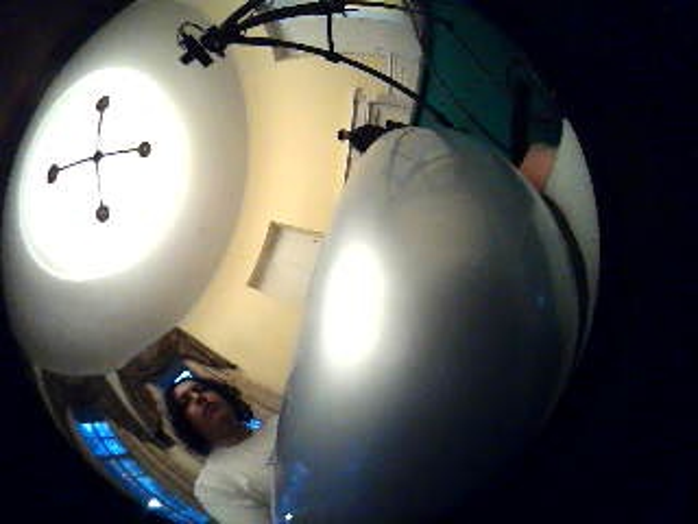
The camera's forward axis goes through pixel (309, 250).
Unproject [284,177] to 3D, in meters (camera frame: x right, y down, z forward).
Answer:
(-0.521, -1.542, 3.384)

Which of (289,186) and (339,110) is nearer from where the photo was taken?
(339,110)

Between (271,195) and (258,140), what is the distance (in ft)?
4.415

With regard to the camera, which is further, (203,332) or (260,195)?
(260,195)

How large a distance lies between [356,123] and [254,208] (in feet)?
9.233

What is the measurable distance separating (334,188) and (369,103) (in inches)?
64.01

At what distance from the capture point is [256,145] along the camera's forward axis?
3.394 meters

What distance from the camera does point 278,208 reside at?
11.839 feet

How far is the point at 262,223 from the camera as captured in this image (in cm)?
380.7

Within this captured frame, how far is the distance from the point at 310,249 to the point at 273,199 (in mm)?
1381

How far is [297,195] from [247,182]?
1.397m

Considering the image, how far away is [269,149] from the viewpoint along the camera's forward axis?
3.317 meters

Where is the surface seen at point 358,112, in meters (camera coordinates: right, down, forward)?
(0.803, -2.254, 2.188)

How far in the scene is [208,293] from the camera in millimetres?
3252

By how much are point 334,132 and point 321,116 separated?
40.4 centimetres

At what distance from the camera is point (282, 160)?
3.284 meters

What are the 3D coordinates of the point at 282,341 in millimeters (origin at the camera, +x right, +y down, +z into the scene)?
(-456, 1551, 2634)

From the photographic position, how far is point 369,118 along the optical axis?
2154 mm

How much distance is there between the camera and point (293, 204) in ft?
11.345

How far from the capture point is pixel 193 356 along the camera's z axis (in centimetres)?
207.5
